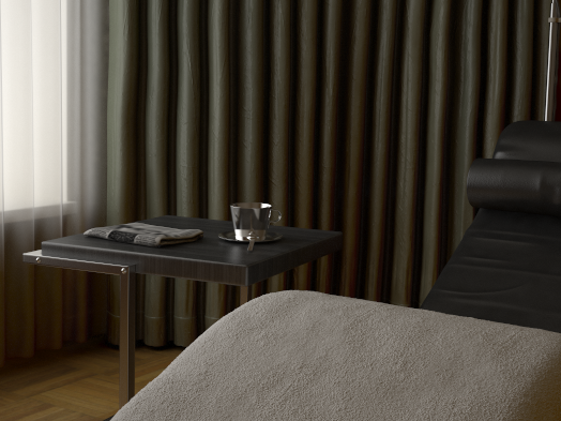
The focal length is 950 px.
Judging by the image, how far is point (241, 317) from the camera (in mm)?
1604

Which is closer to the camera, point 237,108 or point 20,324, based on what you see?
point 20,324

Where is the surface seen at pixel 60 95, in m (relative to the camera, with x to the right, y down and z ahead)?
(-0.66, -0.34, 2.89)

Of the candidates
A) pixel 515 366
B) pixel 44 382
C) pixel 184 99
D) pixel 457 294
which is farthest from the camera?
pixel 184 99

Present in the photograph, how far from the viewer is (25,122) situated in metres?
2.81

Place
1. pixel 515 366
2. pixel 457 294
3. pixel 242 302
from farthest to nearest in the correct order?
pixel 242 302 → pixel 457 294 → pixel 515 366

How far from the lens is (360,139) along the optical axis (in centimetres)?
320

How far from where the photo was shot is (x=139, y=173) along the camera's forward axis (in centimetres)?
312

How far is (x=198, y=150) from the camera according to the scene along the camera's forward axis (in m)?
3.05

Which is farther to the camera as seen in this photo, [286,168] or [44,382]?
[286,168]

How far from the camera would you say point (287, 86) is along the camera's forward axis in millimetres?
3071

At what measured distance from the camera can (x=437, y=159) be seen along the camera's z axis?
3220mm

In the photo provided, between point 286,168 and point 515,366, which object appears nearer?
point 515,366

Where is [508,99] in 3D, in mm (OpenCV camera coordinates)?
(799, -391, 3266)

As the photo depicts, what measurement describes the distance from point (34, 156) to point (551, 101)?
1.55 meters

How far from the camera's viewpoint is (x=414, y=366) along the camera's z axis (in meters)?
1.38

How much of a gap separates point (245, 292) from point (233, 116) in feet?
2.64

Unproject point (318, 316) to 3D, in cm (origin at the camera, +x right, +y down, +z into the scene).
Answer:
(6, 17, 157)

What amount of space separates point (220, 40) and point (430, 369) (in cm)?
185

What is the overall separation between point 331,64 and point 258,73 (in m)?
0.25

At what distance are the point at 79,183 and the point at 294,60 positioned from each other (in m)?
0.80

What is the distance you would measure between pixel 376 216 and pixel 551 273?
113cm

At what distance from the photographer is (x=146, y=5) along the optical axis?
3039 millimetres
